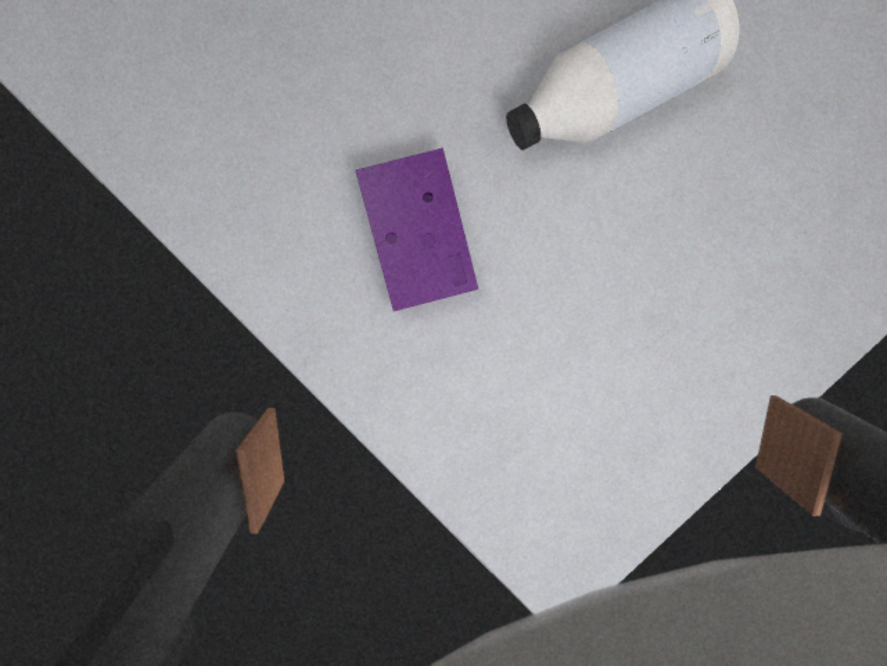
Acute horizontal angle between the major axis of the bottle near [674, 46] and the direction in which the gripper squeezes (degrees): 27
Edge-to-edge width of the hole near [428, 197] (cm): 0.8
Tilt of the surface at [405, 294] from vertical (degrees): 90
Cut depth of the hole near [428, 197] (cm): 0.9
